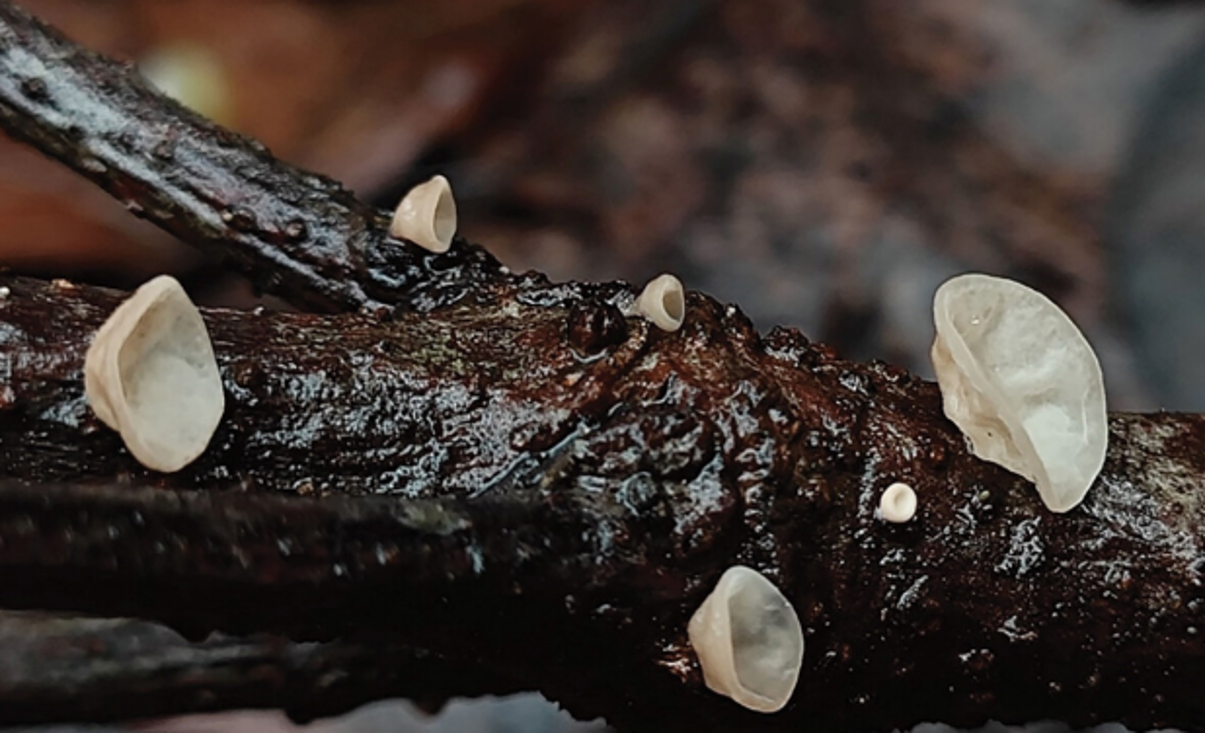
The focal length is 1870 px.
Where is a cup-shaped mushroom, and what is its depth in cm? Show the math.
Location: (1020, 385)
Edges: (958, 277), (1085, 494)
Apparent size = √((1085 - 958)² + (494 - 277)²) = 251 px
Real size ≈ 1.5 cm
Depth = focal length · real size / apparent size = 1870 · 1.5 / 251 = 11.2 cm
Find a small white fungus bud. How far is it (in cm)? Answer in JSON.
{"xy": [156, 377], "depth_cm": 9.9}
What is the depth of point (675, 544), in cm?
10.4
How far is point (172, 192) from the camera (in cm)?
12.2
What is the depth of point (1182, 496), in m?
0.114
